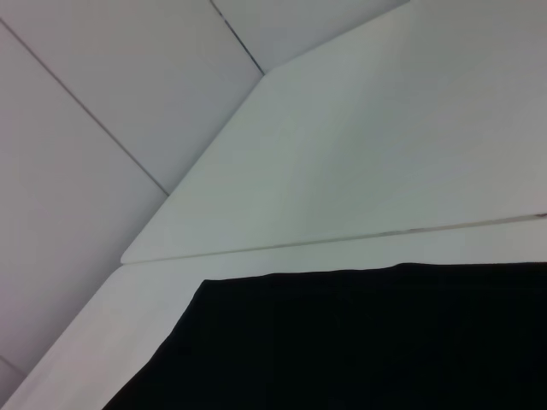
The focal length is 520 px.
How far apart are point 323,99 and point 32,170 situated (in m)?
0.501

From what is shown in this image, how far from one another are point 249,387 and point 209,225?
0.365m

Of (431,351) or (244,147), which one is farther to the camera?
(244,147)

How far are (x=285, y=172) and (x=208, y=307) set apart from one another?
0.786 feet

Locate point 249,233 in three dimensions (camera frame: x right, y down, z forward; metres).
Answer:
(-0.037, 0.035, 0.676)

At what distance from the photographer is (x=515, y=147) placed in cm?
47.2

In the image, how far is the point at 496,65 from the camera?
59.9cm

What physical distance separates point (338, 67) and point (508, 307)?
66.4 centimetres

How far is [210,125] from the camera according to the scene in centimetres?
112.7

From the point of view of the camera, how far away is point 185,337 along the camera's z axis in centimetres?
57.2

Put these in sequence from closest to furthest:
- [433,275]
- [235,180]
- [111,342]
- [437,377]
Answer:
[437,377] < [433,275] < [111,342] < [235,180]

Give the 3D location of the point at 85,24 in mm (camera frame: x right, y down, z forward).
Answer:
(-352, -333, 951)

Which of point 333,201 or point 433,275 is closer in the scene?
point 433,275

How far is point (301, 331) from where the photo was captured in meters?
0.466

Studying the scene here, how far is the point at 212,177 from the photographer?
939 mm

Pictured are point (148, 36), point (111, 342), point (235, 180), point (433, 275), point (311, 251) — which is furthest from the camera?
point (148, 36)

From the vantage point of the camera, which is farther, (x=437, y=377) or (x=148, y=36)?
(x=148, y=36)

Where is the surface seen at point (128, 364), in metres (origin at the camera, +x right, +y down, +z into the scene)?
(-0.180, 0.189, 0.625)

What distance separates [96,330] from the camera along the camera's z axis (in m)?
0.760

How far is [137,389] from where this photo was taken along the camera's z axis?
0.549 m

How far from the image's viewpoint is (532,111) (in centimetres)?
49.6

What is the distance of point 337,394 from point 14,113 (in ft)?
2.409

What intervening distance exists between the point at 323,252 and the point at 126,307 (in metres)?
0.355
